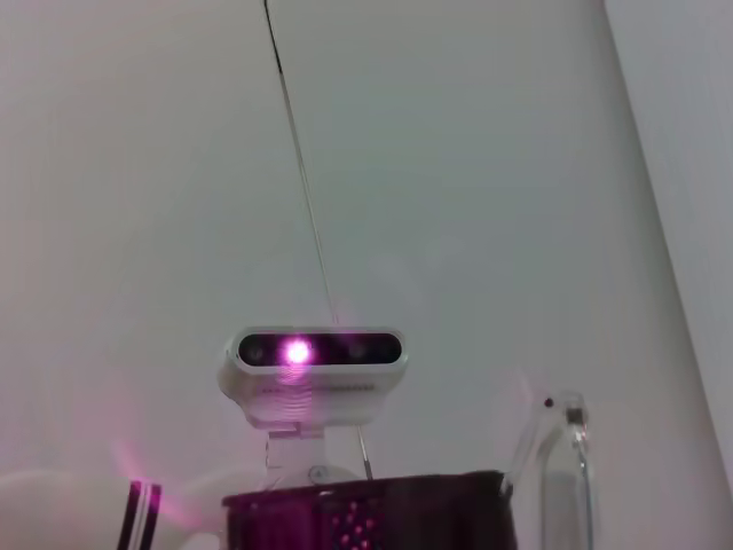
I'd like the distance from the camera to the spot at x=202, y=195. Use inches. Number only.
27.6
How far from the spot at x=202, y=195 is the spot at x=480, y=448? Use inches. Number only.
15.1
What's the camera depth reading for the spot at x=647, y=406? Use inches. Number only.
29.0
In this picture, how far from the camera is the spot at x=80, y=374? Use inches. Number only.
27.3
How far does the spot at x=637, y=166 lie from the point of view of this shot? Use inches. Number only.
29.1
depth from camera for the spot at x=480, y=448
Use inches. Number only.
28.2
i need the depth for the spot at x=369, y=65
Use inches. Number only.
28.1
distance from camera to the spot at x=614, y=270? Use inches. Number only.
28.9
